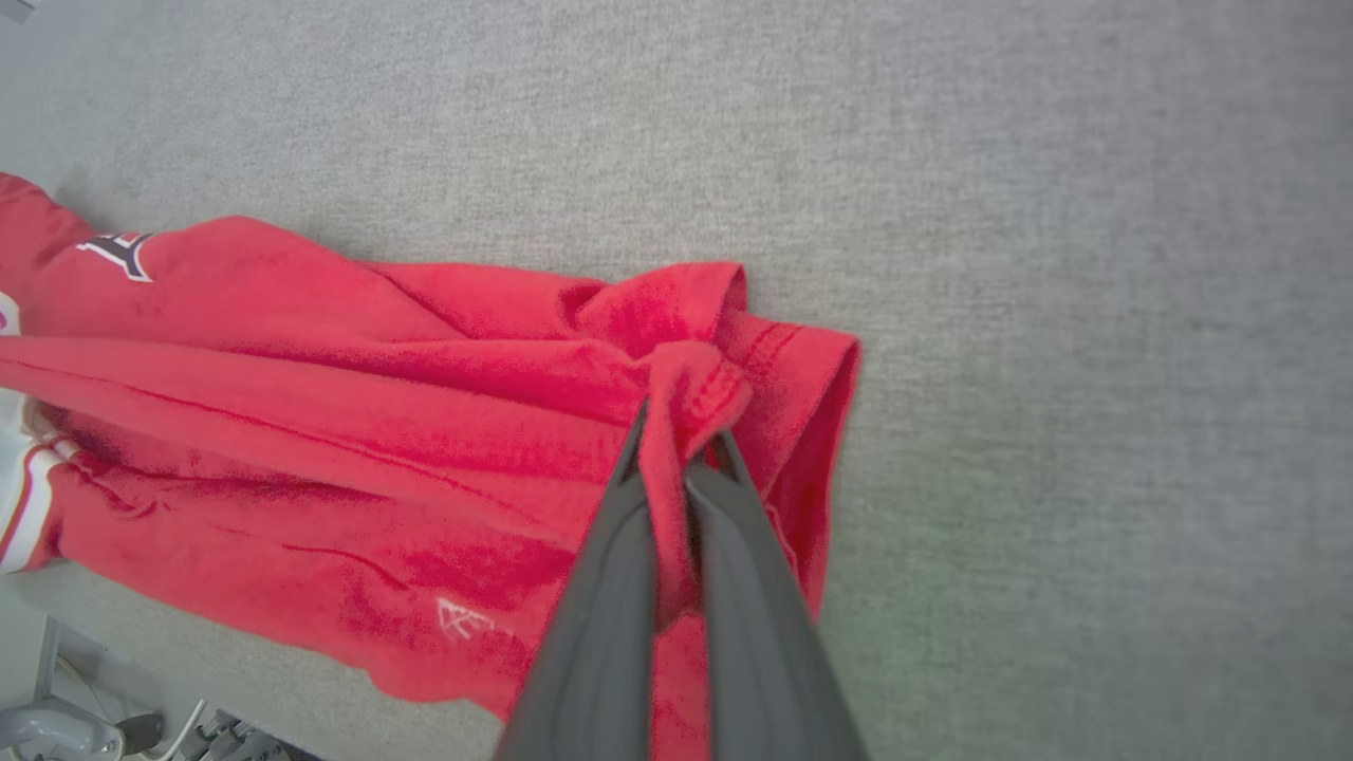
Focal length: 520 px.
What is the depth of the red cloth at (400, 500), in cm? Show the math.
Real span ~ 12.5 cm
Edge pixels: (378, 687), (429, 264)
Span in pixels = sqrt((429 - 378)**2 + (687 - 264)**2) = 426 px
Depth = focal length * real span / span in pixels = 520 * 12.5 / 426 = 15.3 cm
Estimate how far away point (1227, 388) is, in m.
0.10
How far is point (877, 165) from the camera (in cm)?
12.8
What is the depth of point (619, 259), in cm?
14.5
